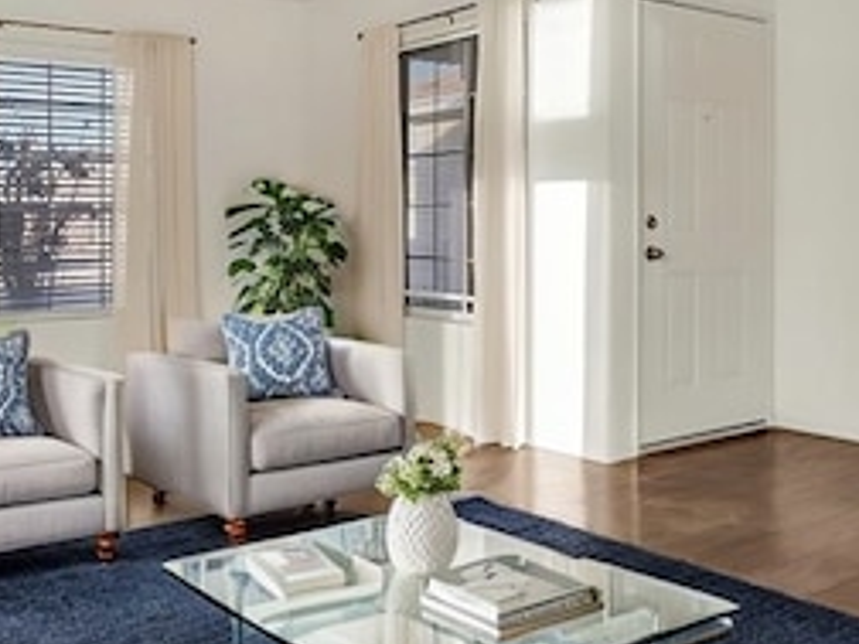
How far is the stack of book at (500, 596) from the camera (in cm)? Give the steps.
Edge pixels: (425, 617), (574, 577)
True span ≈ 32.0 cm
Apparent span = √((574 - 425)² + (617 - 577)²) = 154 px
Focal length ≈ 1080 px
Depth = focal length · true span / apparent span = 1080 · 32.0 / 154 = 224.4 cm
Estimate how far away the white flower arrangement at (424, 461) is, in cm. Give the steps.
Edge pixels: (377, 476), (463, 476)
True span ≈ 19.5 cm
Apparent span = 463 - 377 = 86 px
Depth = focal length · true span / apparent span = 1080 · 19.5 / 86 = 244.9 cm
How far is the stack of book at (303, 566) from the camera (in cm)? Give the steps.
Edge pixels: (253, 578), (336, 559)
True span ≈ 19.9 cm
Apparent span = √((336 - 253)² + (578 - 559)²) = 85 px
Depth = focal length · true span / apparent span = 1080 · 19.9 / 85 = 252.8 cm
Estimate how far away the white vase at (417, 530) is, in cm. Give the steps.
Edge pixels: (422, 496), (422, 576)
True span ≈ 18.2 cm
Apparent span = 576 - 496 = 80 px
Depth = focal length · true span / apparent span = 1080 · 18.2 / 80 = 245.7 cm
